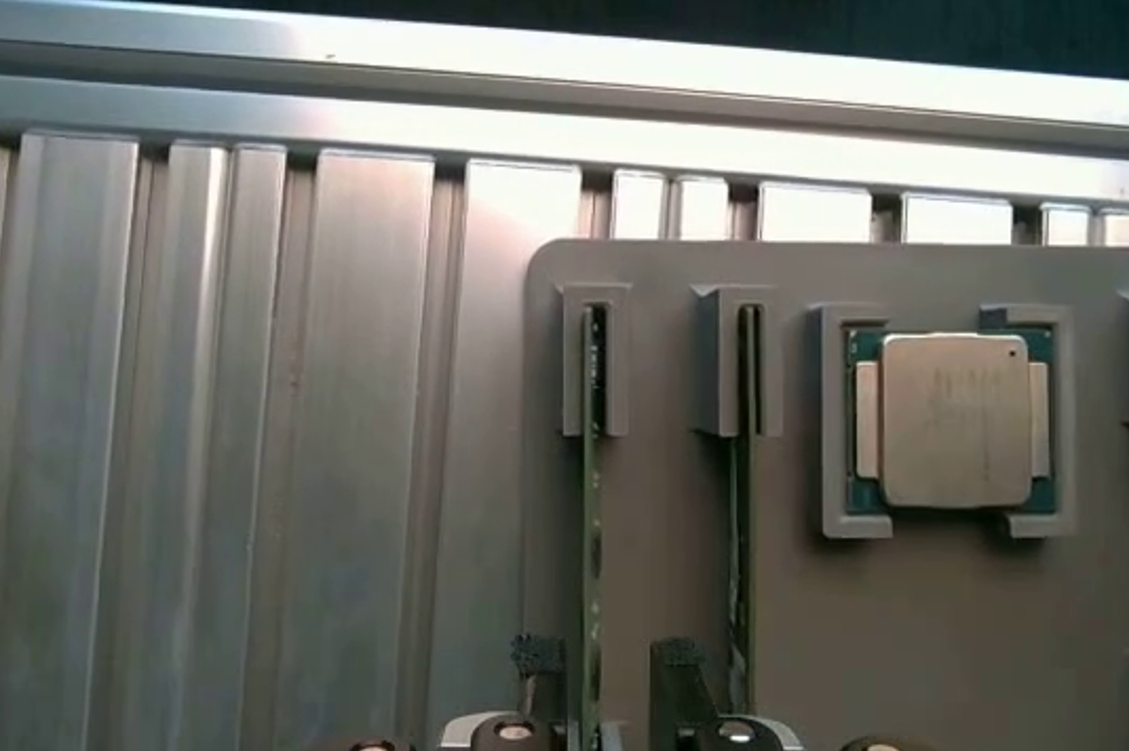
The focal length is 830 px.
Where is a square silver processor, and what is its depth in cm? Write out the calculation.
Pixel: (954, 435)
Edge pixels: (957, 334), (957, 507)
Size in pixels = 507 - 334 = 173 px
True size ≈ 4.3 cm
Depth = focal length * true size / size in pixels = 830 * 4.3 / 173 = 20.6 cm
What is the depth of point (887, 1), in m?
1.130
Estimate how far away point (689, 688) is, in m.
0.126
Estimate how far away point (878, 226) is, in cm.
23.2
